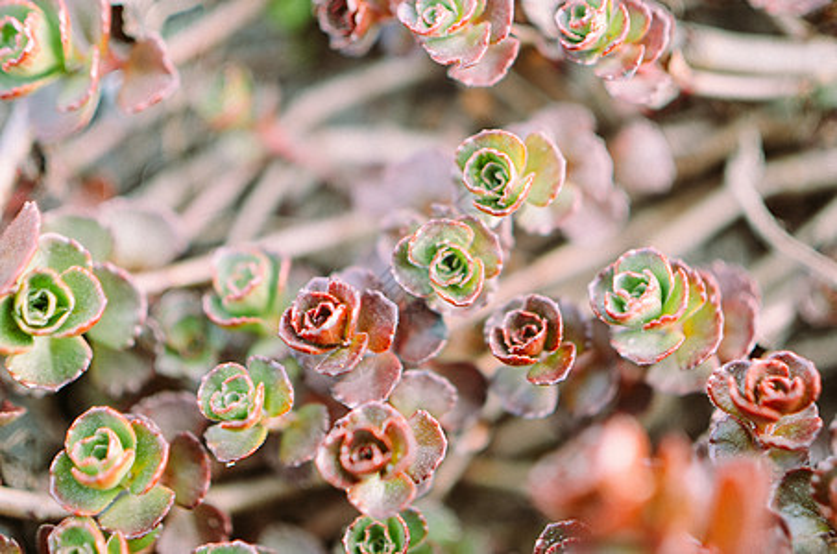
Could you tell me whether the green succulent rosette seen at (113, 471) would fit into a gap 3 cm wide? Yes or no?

yes

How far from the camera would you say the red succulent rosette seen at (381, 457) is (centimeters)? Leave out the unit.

18.3

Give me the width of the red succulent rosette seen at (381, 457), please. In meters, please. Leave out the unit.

0.018

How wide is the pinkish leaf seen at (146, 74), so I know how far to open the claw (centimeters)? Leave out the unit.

0.9

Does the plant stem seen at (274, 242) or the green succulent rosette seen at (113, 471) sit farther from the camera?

plant stem

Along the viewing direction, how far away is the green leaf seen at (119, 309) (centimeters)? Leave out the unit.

20.5

